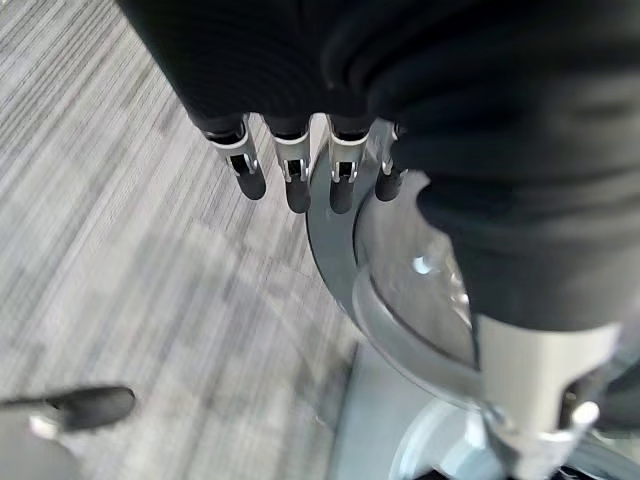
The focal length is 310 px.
Input: Looking at this photo, what's the depth of point (226, 438)? Use inches.
Output: 21.6 in
Input: Which one is closer to the lens, point (466, 276) or point (96, 319), in this image?
Output: Point (466, 276)
Input: Less than 1 in between the lens and point (485, 328)?
Output: No
Input: Guess how far point (535, 414) is from the lens. Use inches.
Output: 2.9 in
Input: Check if point (290, 74) is closer to camera than point (58, 270).
Output: Yes
